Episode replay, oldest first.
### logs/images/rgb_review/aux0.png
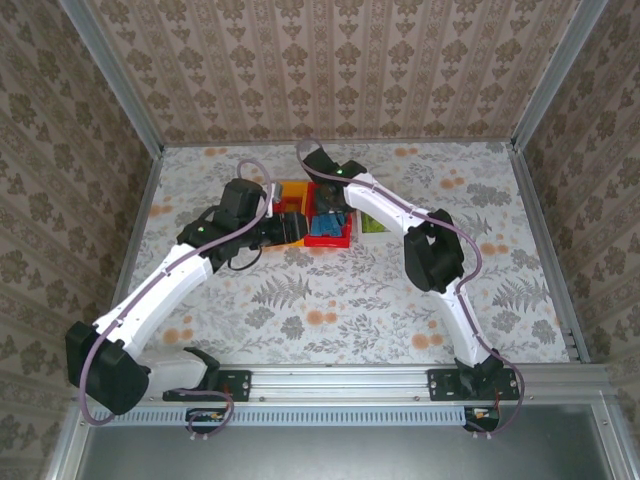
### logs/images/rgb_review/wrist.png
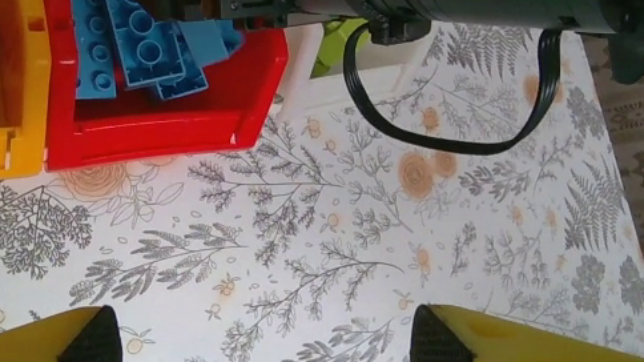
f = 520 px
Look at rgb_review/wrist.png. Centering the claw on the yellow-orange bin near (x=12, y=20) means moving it 4.2 in to the left and 0.8 in up.
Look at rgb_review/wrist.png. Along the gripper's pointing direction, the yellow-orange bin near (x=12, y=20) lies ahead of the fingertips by 6.0 in.
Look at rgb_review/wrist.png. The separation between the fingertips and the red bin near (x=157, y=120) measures 7.3 in.
